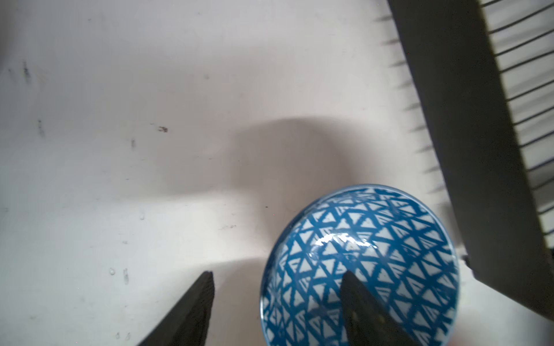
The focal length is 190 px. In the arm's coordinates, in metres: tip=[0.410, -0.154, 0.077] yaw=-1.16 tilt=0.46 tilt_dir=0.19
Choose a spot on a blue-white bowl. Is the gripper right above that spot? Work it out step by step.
Blue-white bowl: at (366, 229)
Spot straight below the gripper: (272, 272)
Error right in the image ≈ 0.074 m
Error up in the image ≈ 0.007 m
Image right, in the arm's axes = (cos(yaw), sin(yaw)) = (cos(-1.16), sin(-1.16)) = (0.399, -0.917)
Image up, in the arm's axes = (-sin(yaw), cos(yaw)) = (0.917, 0.399)
Move = error right · image right + error up · image up = 0.074 · (0.399, -0.917) + 0.007 · (0.917, 0.399) = (0.036, -0.065) m
Goal = tip + move = (0.410, -0.154) + (0.036, -0.065) = (0.446, -0.219) m
Length of the move = √(0.036² + (-0.065)²) = 0.074 m
Lined up (within 0.02 m)? 0.074 ≥ 0.02, so no
